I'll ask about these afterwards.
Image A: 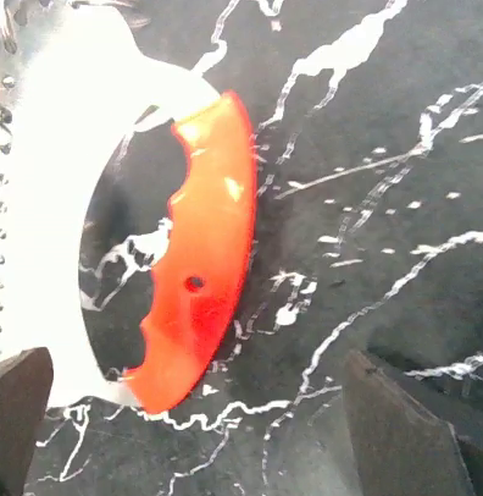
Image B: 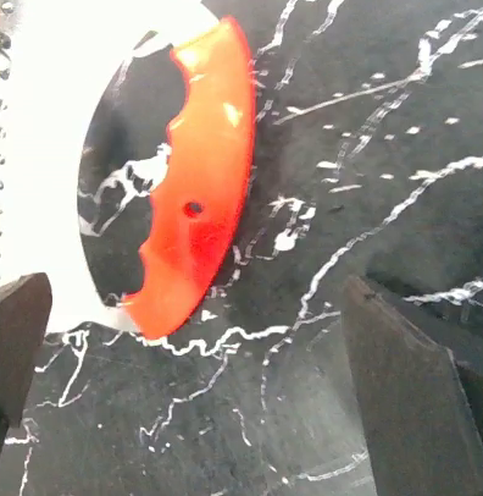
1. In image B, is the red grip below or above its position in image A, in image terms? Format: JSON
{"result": "above"}
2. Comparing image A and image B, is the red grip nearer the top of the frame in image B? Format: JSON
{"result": "yes"}
